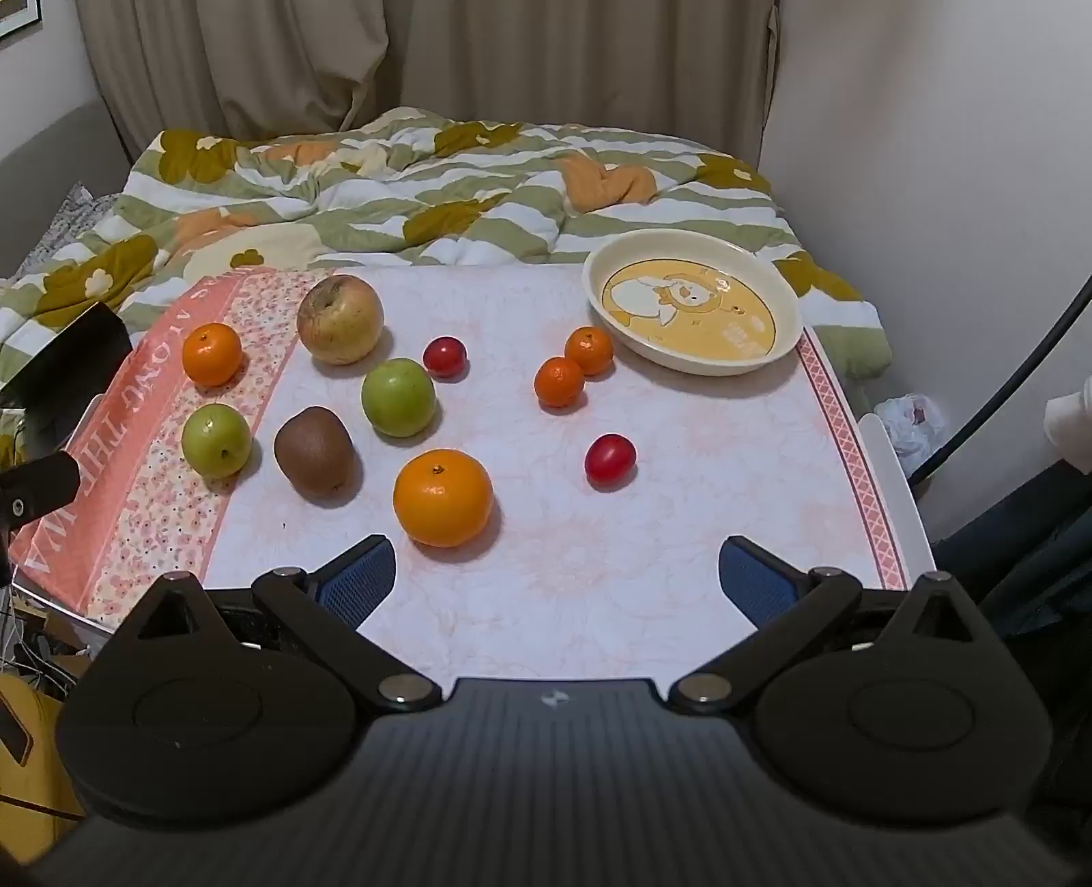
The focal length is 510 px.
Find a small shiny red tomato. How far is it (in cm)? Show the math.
Position in the image: (612, 457)
Edges: (588, 480), (629, 440)
Apparent span = sqrt((629 - 588)^2 + (480 - 440)^2) = 57 px
Physical span ≈ 3.6 cm
Depth = focal length * physical span / apparent span = 510 * 3.6 / 57 = 32.2 cm
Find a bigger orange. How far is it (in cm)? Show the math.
Position in the image: (441, 490)
Edges: (393, 498), (493, 498)
Apparent span = 493 - 393 = 100 px
Physical span ≈ 5.7 cm
Depth = focal length * physical span / apparent span = 510 * 5.7 / 100 = 29.1 cm
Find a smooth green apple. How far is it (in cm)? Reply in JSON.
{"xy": [213, 435], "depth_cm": 29.3}
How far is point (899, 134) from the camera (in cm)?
68.8
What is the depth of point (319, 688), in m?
0.053
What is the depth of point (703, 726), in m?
0.049
